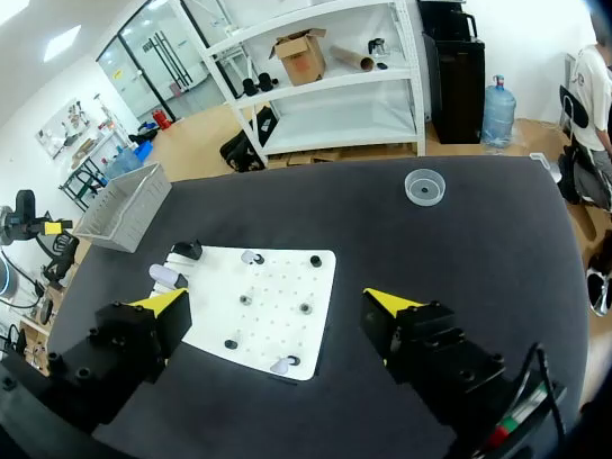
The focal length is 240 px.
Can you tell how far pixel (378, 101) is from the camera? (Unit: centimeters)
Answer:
159.1 centimeters.
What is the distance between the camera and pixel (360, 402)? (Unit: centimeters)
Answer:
18.9 centimeters.
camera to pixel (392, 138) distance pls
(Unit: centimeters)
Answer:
132.4 centimeters.
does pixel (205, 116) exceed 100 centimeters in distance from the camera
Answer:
Yes.
